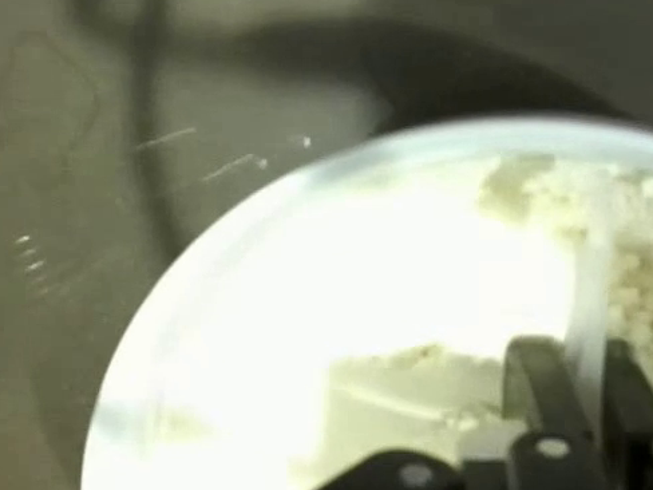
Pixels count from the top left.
Q1. please estimate depth for the surface at (119, 6)
Reply in plain English.
A1. The range from the camera to the surface at (119, 6) is 23.3 cm.

Q2. what is distance of the surface at (138, 260) to the camera
Reply in plain English.
A2. The surface at (138, 260) sits 24.7 cm from the camera.

Q3. dist the surface at (289, 431) to the scoop @ (593, 280)? Reply in plain English.
A3. Between the surface at (289, 431) and the scoop @ (593, 280), the distance is 6.5 cm.

Q4. Depth estimate for the scoop @ (593, 280), please. Reply in plain English.
A4. Along the camera's viewing axis, the scoop @ (593, 280) is 17.4 cm out.

Q5. hey which is further back, the surface at (51, 71) or the surface at (374, 221)
Reply in plain English.
A5. Looking at the surface at (51, 71) and the surface at (374, 221), the one further back is the surface at (51, 71).

